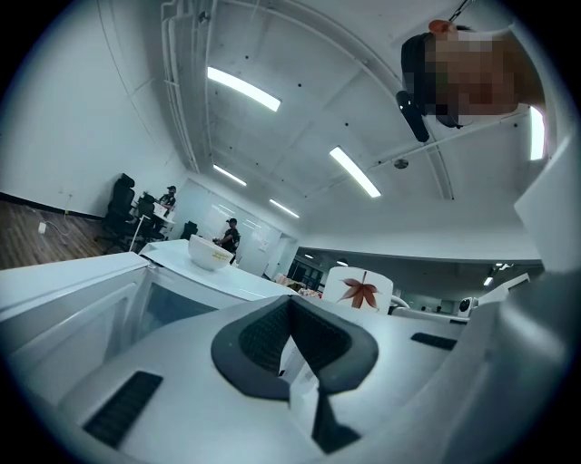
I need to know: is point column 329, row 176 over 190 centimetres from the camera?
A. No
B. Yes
B
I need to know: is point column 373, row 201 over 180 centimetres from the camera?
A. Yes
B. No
A
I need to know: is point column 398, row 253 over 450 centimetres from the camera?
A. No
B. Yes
A
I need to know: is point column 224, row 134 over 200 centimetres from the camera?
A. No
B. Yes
B
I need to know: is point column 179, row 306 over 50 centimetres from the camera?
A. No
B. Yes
A
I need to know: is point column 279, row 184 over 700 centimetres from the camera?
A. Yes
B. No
B
